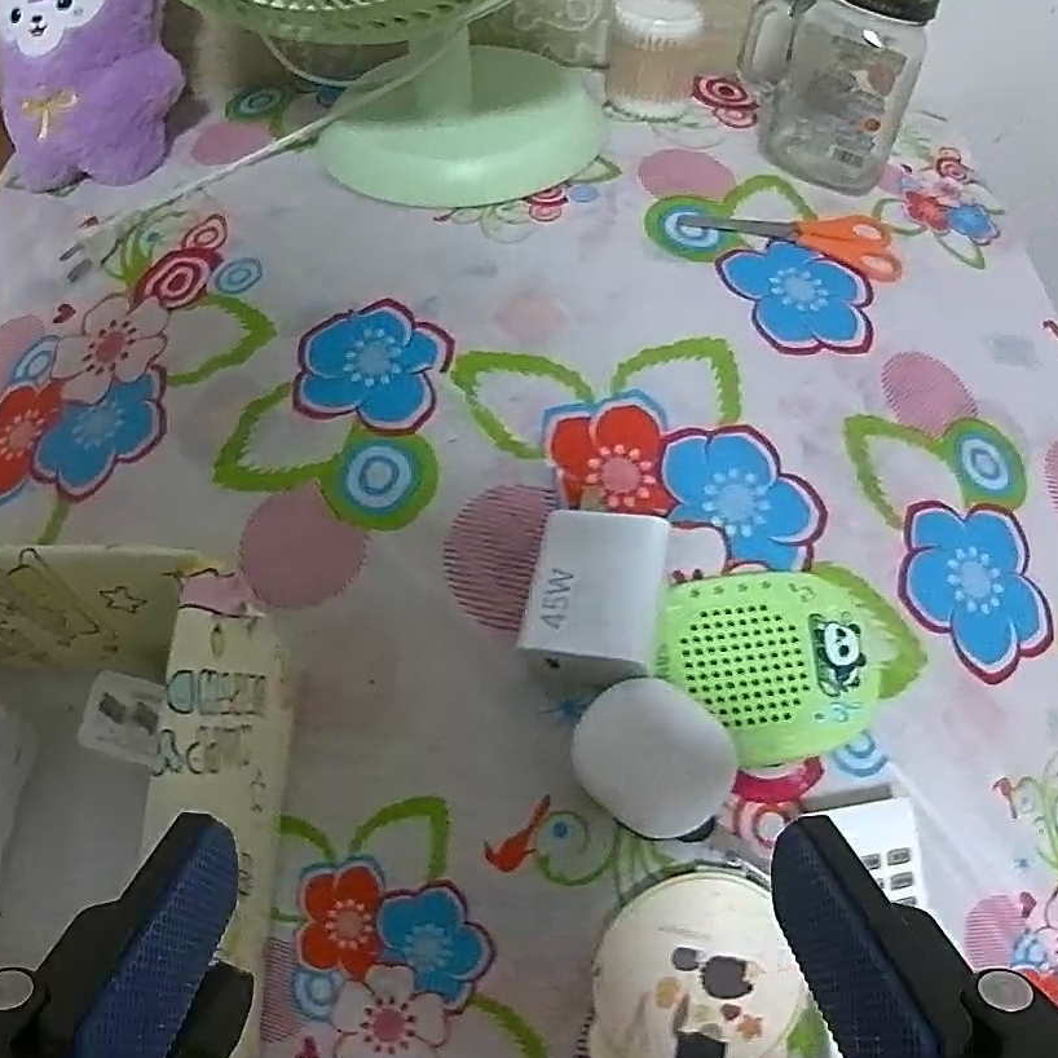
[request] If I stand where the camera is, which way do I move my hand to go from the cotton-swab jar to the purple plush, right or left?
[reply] left
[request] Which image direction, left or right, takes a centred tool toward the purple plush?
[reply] left
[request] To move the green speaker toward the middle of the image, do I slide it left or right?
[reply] left
